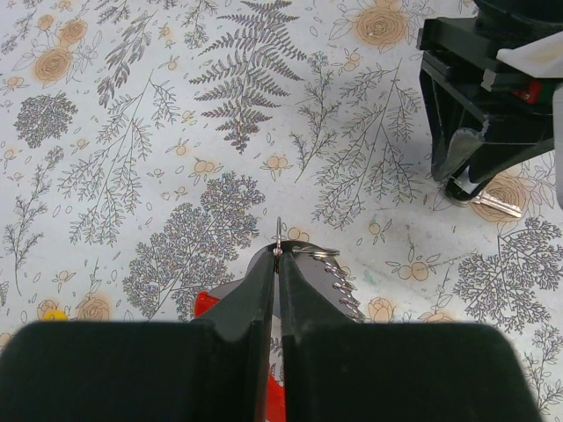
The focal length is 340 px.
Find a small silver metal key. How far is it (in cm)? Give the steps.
Location: (484, 198)
Endpoints: (477, 196), (522, 212)
Size in pixels = √((522 − 477)² + (212 − 196)²) = 48 px
Real size ≈ 3.1 cm
Distance = focal length × real size / size in pixels = 340 × 3.1 / 48 = 22.0 cm
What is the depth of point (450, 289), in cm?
22.7
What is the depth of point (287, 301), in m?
0.091
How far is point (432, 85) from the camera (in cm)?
20.6
